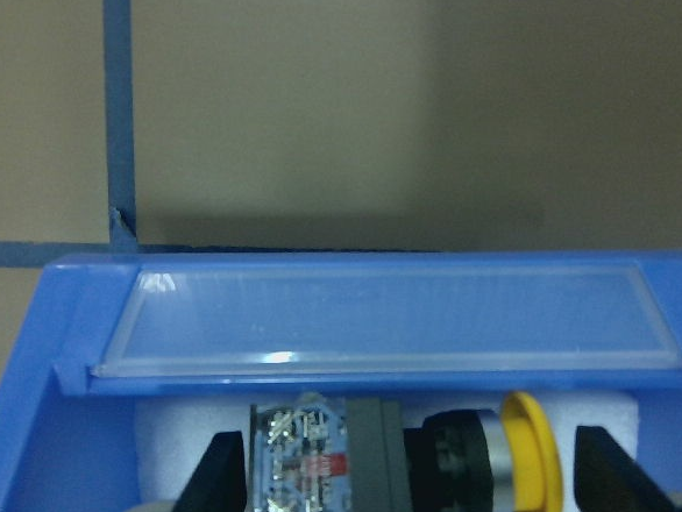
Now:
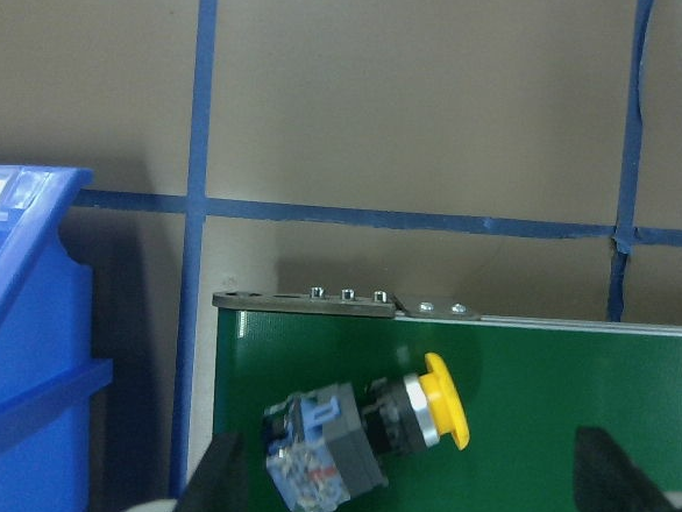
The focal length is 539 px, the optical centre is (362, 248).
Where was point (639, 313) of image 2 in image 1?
out of view
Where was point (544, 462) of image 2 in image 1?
out of view
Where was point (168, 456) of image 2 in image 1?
out of view
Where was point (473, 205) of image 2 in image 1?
out of view
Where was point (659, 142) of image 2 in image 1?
out of view
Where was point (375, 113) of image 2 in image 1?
out of view
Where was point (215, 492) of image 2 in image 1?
on the gripper
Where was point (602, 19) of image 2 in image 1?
out of view
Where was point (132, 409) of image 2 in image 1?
out of view
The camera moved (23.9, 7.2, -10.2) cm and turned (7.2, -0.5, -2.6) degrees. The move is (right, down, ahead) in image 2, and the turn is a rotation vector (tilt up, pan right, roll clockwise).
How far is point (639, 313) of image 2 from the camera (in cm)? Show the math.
Match in image 1: out of view, so can't triangulate
Depth by eye ≈ 30.9 cm
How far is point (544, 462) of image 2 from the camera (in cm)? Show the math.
Match in image 1: out of view, so can't triangulate
Depth by eye ≈ 24.4 cm
